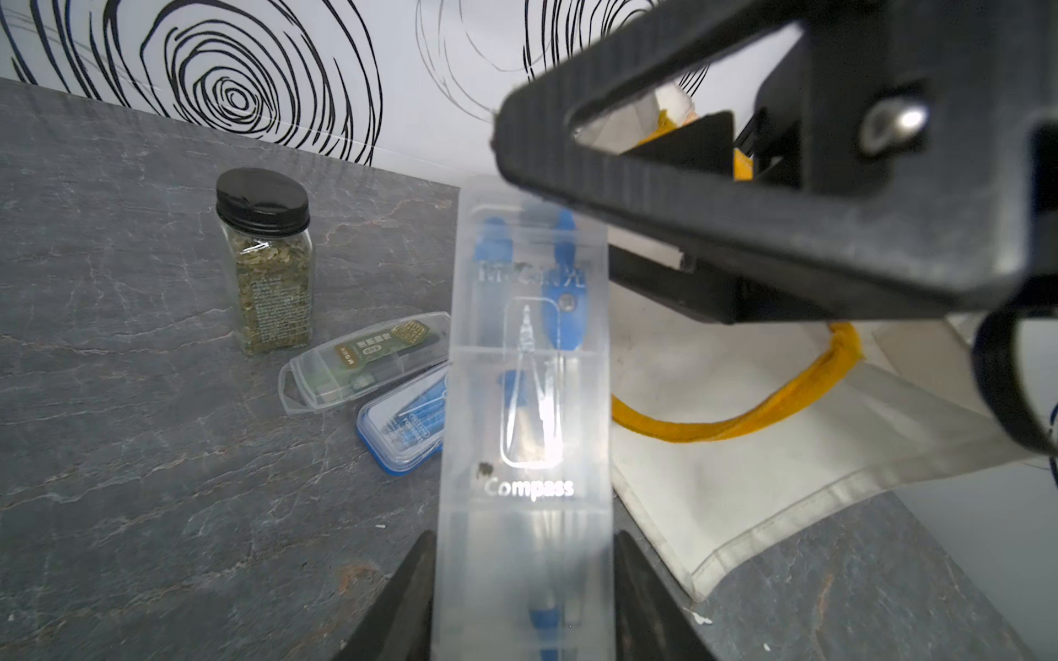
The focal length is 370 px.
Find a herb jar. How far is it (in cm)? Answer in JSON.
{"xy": [262, 202], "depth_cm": 19.3}
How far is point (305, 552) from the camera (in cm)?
19.3
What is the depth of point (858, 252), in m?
0.054
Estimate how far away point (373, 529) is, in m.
0.212
